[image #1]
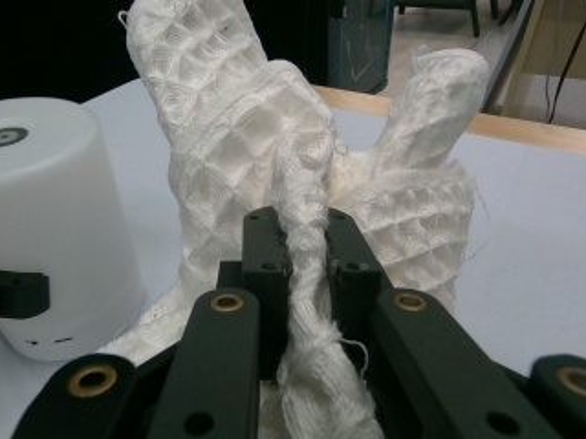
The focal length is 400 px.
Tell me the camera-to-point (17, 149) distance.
16.4 centimeters
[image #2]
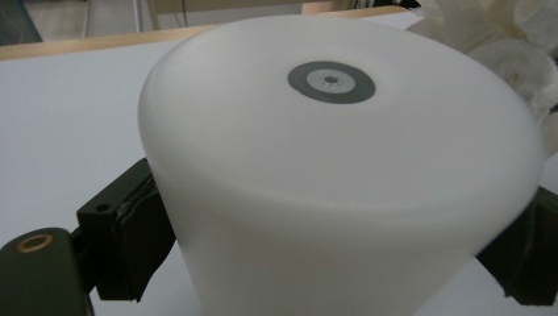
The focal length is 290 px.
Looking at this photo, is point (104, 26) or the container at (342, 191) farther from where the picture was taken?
point (104, 26)
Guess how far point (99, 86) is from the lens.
28.3 centimeters
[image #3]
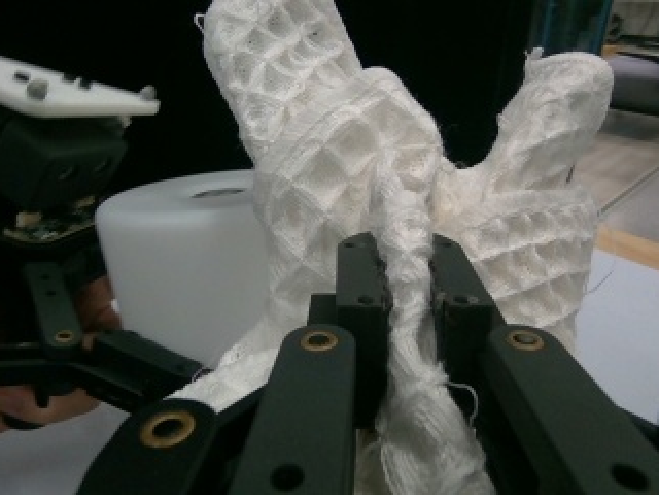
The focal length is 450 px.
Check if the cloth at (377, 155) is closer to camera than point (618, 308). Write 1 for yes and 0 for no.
1
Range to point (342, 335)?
7.3 centimeters
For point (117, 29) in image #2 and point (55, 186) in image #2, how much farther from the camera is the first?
186.4 centimeters
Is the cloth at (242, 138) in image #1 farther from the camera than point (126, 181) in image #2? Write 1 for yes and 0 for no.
1
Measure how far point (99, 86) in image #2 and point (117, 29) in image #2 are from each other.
220.6 centimeters
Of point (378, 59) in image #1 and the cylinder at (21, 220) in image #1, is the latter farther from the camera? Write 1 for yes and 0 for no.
0
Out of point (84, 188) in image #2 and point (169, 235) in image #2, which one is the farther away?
point (84, 188) in image #2
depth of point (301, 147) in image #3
11.5 centimeters
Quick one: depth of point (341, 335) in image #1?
8.1 centimeters
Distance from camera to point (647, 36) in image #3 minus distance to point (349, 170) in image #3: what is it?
266.3 centimeters
